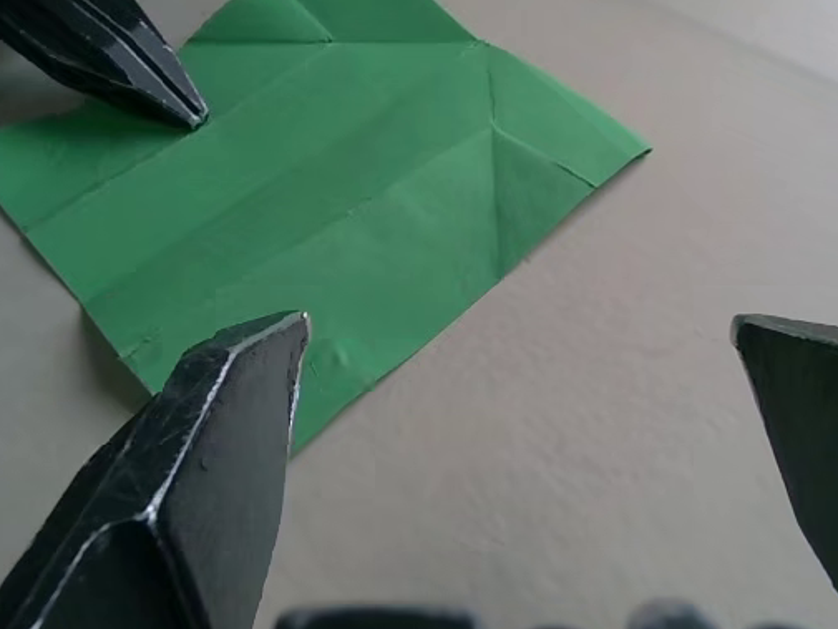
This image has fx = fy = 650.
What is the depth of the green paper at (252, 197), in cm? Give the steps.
Physical size ≈ 14.8 cm
Endpoints: (99, 325), (460, 25)
Size in the image = √((460 − 99)² + (325 − 25)²) = 469 px
Depth = focal length × physical size / size in the image = 650 × 14.8 / 469 = 20.5 cm
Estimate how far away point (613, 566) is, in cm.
12.6
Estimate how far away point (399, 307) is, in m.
0.163
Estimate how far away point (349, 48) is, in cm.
22.5
